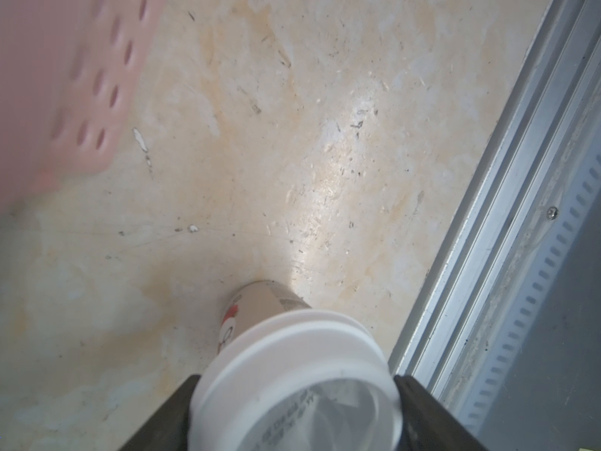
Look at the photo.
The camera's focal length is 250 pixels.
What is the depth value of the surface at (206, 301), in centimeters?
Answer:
13 centimeters
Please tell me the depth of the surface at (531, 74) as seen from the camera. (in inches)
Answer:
7 inches
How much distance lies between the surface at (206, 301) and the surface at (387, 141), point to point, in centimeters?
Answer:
13 centimeters
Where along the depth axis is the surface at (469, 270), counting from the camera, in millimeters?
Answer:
197 millimeters
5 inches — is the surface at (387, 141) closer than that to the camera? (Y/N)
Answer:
N
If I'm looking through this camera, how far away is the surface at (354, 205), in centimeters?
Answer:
15 centimeters
